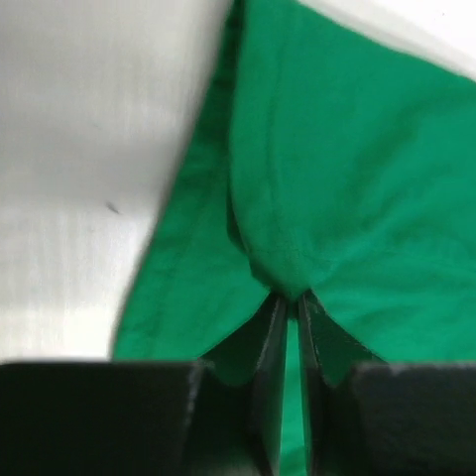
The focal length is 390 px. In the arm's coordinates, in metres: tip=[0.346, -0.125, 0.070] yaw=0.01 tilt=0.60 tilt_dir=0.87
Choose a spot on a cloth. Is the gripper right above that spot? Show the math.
Cloth: at (353, 171)
Going straight down, the gripper lands at: (246, 249)
Error right in the image ≈ 0.059 m
Error up in the image ≈ 0.033 m
Image right, in the arm's axes = (cos(yaw), sin(yaw)) = (cos(0.01), sin(0.01)) = (1.000, 0.010)
Image up, in the arm's axes = (-sin(yaw), cos(yaw)) = (-0.010, 1.000)
Move = error right · image right + error up · image up = 0.059 · (1.000, 0.010) + 0.033 · (-0.010, 1.000) = (0.059, 0.034) m
Target = tip + move = (0.346, -0.125) + (0.059, 0.034) = (0.405, -0.091) m
Length of the move = √(0.059² + 0.034²) = 0.068 m
Lined up (within 0.02 m)? 0.068 ≥ 0.02, so no
